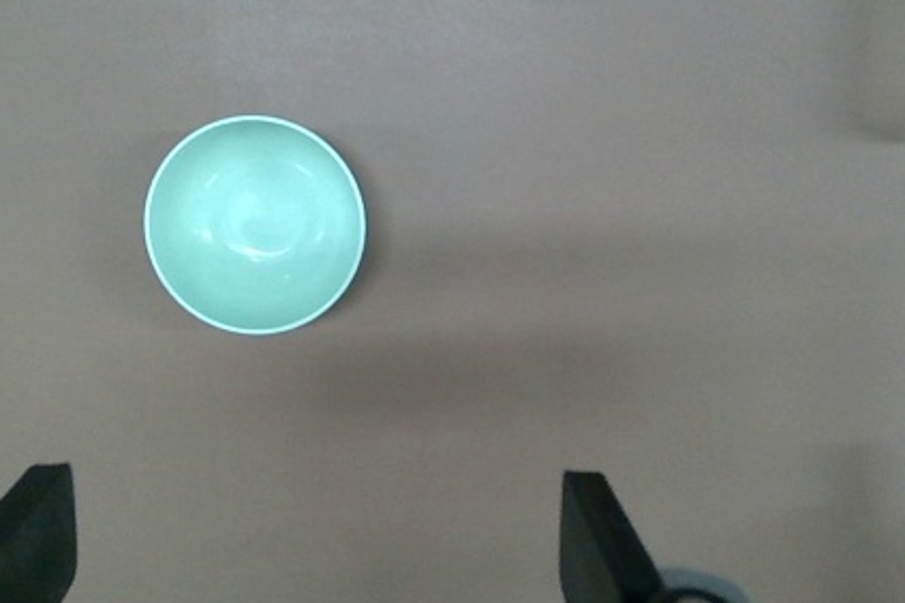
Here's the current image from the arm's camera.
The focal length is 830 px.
Side to side, the width of the green bowl located at (253, 221) is about 0.138 metres.
